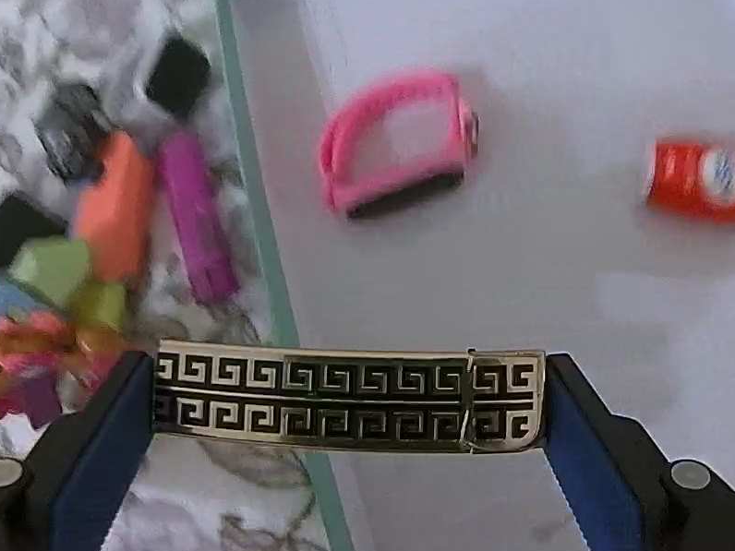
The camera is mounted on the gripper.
Input: the pink watch, width
Reply in plain English.
Output: Roughly 6 centimetres.
Input: So how far away from us is the pink watch in this picture? Reply in plain English.
Output: Estimated at 20 centimetres.
